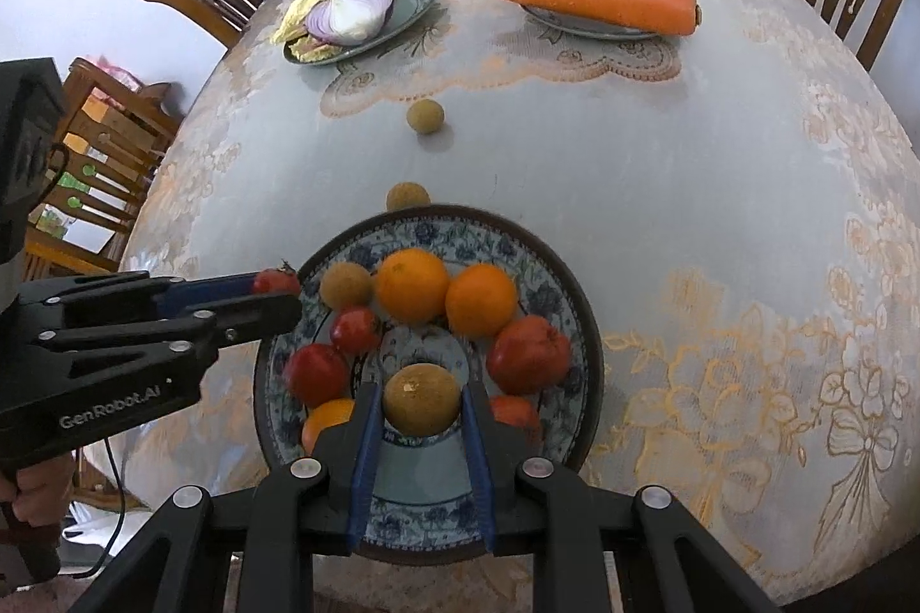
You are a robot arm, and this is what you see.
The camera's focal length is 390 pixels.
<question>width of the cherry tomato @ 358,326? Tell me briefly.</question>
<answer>About 25 millimeters, judging by the image.</answer>
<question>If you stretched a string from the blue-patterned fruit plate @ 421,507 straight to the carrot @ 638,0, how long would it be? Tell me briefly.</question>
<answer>About 331 millimeters.</answer>
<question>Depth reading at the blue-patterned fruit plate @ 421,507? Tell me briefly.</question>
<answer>Looks like 162 millimeters.</answer>
